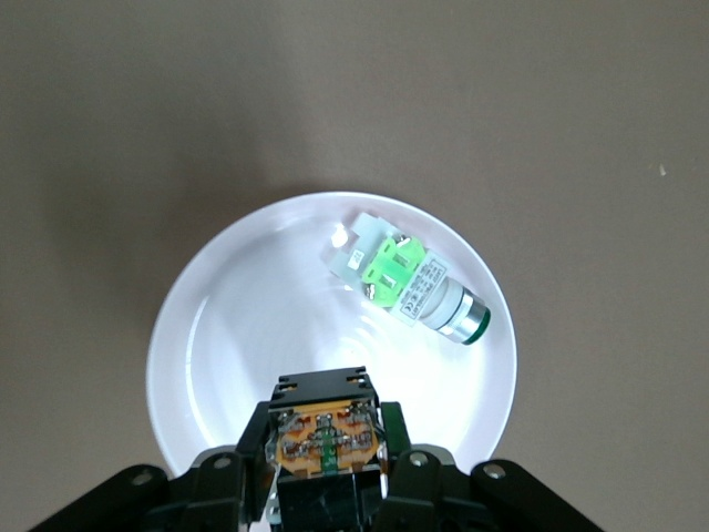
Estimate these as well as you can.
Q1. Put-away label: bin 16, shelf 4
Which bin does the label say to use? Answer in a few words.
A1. Bin 16

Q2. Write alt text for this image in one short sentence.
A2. A black robot gripper reaches over a white plate holding a small part with a bright green section and a metal ring.

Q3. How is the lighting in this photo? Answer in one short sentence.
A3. The light is uneven, with bright glare on the plate and a soft shadow on the surface to its upper left.

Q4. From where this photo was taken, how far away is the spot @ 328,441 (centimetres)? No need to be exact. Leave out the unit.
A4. 13

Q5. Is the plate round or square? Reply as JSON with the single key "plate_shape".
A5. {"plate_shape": "round"}

